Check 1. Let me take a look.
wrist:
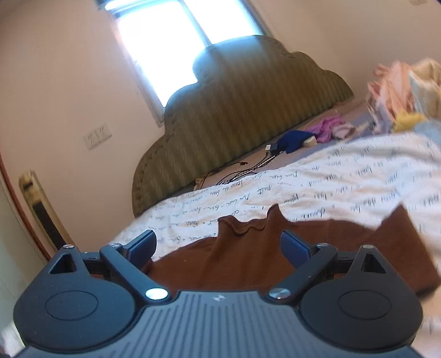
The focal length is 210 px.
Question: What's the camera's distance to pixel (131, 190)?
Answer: ~44.6 inches

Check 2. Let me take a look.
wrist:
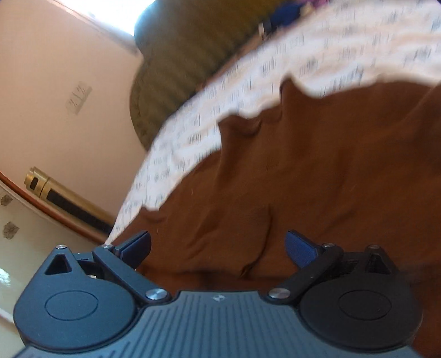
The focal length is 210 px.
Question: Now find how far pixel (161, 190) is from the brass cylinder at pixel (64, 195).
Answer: ~31.3 inches

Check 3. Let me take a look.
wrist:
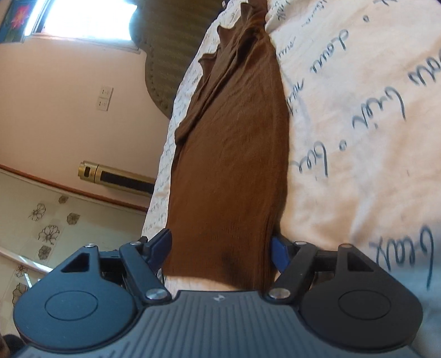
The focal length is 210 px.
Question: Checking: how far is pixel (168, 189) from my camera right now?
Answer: ~23.5 inches

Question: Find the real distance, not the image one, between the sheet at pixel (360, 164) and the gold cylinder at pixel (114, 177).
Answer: ~53.3 inches

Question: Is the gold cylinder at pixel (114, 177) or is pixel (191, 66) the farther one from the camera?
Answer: the gold cylinder at pixel (114, 177)

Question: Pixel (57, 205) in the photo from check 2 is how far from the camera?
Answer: ~32.7 inches

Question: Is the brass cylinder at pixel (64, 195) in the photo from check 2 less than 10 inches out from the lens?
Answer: no

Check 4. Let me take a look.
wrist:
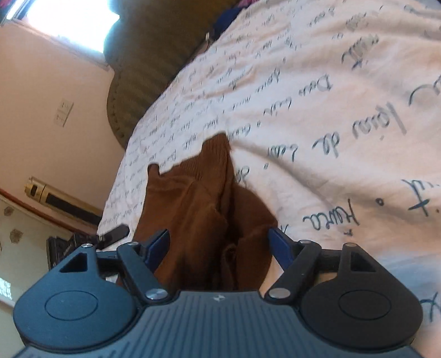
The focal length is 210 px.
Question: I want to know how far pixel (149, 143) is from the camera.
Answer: ~23.3 inches

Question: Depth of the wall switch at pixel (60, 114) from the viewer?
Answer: ~38.8 inches

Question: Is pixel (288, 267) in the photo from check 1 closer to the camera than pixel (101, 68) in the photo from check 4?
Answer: yes

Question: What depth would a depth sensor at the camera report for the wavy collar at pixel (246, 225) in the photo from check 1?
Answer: ~16.7 inches

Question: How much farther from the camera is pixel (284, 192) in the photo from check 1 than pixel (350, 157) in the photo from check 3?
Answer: 14.1 inches

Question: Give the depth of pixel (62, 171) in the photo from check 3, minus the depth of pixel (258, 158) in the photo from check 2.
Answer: 41.7 inches

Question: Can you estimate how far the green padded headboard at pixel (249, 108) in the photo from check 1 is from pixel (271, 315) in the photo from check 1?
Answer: ~53.4 inches

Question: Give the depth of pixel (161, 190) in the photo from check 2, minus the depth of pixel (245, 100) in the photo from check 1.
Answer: -33.6 inches

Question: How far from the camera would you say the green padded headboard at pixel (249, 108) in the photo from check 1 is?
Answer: ~51.1 inches

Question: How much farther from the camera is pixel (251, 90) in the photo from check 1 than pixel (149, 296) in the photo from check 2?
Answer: 48.9 inches

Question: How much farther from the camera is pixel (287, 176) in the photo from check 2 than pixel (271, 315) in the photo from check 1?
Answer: 5.6 inches

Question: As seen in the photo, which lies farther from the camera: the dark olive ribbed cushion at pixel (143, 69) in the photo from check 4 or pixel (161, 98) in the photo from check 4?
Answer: the dark olive ribbed cushion at pixel (143, 69) in the photo from check 4

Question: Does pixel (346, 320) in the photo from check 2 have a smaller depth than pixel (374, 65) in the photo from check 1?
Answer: yes

